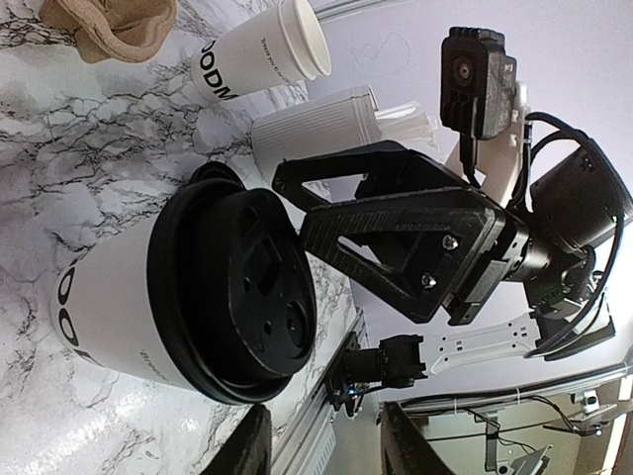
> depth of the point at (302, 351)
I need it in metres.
Roughly 0.125 metres.
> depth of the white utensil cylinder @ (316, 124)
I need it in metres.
Roughly 0.369 metres.
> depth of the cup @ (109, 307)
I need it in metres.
Roughly 0.103 metres.
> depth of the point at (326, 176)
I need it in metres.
Roughly 0.174 metres.
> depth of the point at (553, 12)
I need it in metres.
Roughly 0.546 metres.
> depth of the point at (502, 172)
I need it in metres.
Roughly 0.157 metres.
